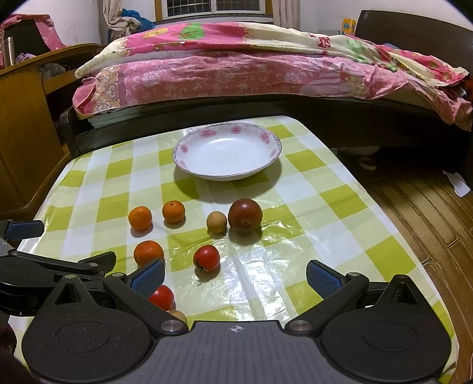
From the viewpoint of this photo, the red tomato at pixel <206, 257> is 22 centimeters away.
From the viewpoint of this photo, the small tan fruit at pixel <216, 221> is 26 centimeters away.
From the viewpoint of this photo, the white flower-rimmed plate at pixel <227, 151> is 39 centimeters away.
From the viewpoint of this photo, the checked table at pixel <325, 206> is 29 centimeters away.
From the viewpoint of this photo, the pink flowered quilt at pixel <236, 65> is 41 centimeters away.
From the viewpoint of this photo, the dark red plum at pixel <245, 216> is 25 centimeters away.
